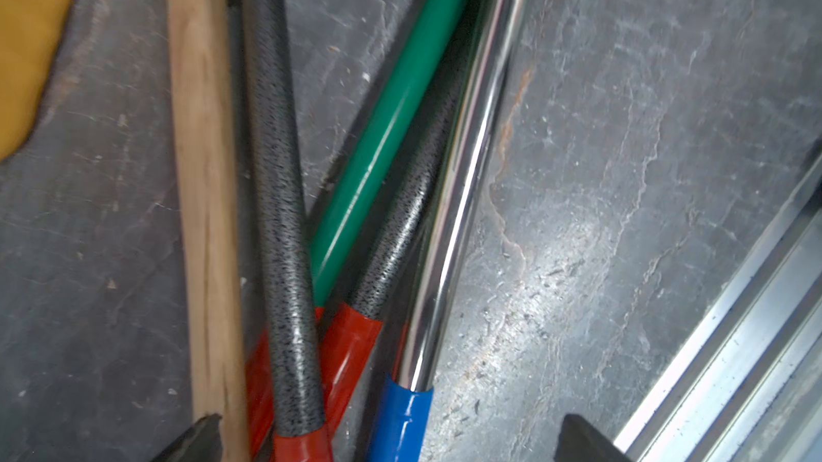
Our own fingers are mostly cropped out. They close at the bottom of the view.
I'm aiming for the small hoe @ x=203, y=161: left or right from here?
Left for the small hoe @ x=203, y=161.
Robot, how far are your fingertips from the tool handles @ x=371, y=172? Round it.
Estimated at 5 in.
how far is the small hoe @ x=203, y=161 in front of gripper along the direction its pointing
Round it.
4 in in the pointing direction.
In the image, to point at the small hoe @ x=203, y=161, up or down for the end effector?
Up.
